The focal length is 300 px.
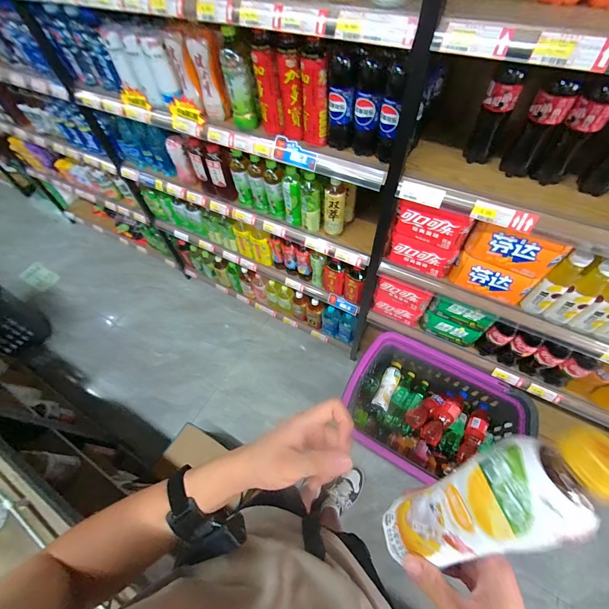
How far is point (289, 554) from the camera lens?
15.03 inches

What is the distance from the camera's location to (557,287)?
28.63 inches

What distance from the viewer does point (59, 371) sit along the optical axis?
1.682 m

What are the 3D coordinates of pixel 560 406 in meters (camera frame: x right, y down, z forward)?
(0.867, 0.346, 1.012)

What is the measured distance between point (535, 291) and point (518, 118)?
1.335 ft

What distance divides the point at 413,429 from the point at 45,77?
1935 millimetres

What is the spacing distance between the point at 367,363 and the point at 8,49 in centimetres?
182.7

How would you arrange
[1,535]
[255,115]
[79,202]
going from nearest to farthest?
[1,535], [255,115], [79,202]

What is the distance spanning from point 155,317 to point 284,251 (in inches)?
43.09

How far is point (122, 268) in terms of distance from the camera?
206.1 centimetres

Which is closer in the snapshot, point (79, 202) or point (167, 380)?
point (167, 380)

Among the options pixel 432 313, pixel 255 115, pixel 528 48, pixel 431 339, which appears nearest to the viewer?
pixel 528 48

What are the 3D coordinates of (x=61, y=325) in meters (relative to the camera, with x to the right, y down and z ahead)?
(-1.524, 0.133, 1.869)

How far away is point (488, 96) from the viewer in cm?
58.7

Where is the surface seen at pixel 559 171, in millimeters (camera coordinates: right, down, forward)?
(526, -274, 615)

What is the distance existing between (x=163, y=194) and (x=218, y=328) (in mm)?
805

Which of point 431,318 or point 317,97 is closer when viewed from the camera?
point 317,97

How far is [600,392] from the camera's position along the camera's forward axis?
94.4 centimetres

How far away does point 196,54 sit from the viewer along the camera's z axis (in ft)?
2.465

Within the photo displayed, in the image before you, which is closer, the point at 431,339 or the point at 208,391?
the point at 431,339

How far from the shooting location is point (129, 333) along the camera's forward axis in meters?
1.818

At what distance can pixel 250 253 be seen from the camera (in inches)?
52.73

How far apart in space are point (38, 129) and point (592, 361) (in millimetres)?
2500
